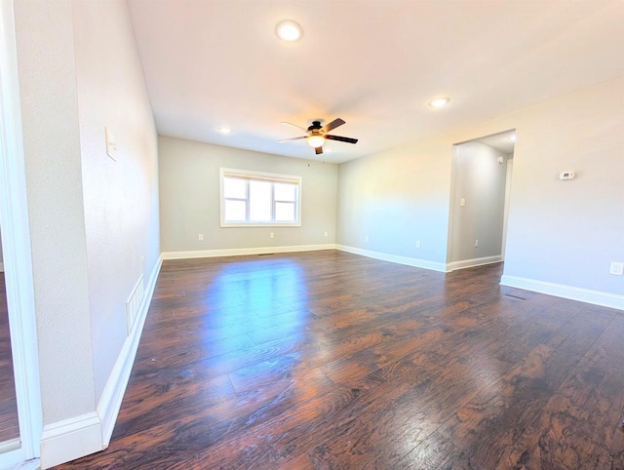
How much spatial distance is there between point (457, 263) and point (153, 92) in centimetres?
526

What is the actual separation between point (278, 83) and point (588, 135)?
346 cm

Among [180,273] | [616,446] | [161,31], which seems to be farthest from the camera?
[180,273]

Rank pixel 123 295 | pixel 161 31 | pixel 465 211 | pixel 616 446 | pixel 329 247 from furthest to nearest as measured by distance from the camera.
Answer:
pixel 329 247 → pixel 465 211 → pixel 161 31 → pixel 123 295 → pixel 616 446

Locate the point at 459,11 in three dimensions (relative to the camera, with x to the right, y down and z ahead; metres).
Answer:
(1.00, -1.52, 1.64)

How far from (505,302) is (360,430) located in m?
2.54

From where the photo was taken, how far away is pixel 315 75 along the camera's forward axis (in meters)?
2.43

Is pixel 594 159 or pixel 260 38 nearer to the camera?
pixel 260 38

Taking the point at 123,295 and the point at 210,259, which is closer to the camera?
the point at 123,295

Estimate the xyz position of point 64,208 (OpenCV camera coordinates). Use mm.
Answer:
(-854, -93, 835)

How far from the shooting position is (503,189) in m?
5.13

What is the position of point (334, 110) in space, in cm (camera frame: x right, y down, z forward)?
(31, -166, 322)

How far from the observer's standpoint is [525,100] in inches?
115

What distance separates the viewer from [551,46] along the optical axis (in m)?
1.98

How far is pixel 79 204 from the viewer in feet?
2.83

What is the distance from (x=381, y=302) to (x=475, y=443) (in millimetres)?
1648

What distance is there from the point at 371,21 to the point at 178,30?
148 centimetres

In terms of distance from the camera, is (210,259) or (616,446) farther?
(210,259)

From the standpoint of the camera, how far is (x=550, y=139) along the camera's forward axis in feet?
9.72

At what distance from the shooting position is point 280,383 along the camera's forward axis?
1.35m

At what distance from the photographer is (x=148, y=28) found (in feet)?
6.14

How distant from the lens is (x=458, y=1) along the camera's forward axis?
5.14ft

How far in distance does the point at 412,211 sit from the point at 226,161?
3986mm
